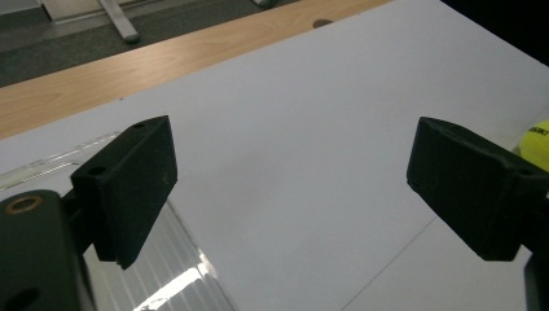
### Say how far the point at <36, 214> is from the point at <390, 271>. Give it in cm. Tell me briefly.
25.4 centimetres or so.

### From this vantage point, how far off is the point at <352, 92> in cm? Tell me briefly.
Around 36.5 centimetres.

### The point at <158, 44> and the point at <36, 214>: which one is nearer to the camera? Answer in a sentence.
The closer one is the point at <36, 214>.

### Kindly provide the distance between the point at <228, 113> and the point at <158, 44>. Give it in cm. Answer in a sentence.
I get 18.1 centimetres.

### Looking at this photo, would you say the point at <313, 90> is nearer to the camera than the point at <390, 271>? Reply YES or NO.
NO.

